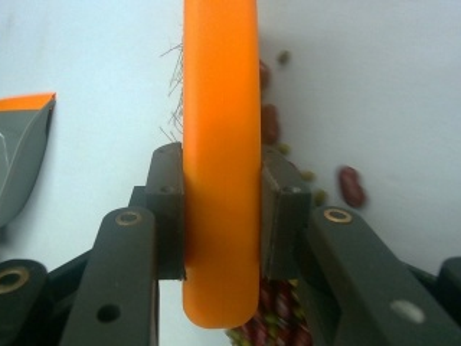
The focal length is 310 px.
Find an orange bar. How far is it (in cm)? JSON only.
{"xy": [222, 154], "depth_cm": 8.5}
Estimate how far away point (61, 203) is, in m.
0.249
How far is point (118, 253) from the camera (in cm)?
6.1
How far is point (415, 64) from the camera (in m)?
0.100
